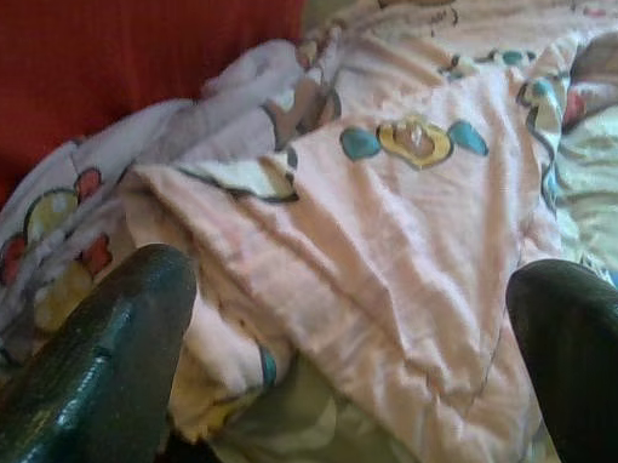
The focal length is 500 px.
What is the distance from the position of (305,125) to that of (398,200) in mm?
171

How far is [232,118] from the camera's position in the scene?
0.498 meters

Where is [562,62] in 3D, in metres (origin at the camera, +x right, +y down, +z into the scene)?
(0.291, -0.194, 0.565)

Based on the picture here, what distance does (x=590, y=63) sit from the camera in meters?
0.634

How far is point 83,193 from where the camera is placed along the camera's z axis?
1.454ft

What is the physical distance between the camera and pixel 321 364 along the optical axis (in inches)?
13.78

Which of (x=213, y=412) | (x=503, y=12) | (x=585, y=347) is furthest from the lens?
(x=503, y=12)

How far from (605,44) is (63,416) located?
751 millimetres

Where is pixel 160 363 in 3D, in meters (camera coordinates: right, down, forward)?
(-0.025, 0.022, 0.083)

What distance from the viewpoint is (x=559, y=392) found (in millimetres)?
83

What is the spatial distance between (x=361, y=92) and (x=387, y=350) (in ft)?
1.243

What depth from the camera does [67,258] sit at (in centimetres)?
40.0

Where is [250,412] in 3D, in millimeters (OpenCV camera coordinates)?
(-48, 146, 390)

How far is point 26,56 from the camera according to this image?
383mm

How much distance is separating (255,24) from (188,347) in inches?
19.14

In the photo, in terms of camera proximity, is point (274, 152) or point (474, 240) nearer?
point (474, 240)

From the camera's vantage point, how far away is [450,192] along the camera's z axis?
17.51 inches

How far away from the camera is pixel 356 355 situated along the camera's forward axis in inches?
13.79

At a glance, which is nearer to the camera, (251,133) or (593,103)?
(251,133)

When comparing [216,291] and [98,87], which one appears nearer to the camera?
[216,291]

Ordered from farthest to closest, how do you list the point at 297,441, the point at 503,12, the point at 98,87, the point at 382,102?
1. the point at 503,12
2. the point at 382,102
3. the point at 98,87
4. the point at 297,441

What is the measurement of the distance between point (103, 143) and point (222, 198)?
0.174 m

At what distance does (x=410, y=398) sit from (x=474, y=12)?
2.398 ft
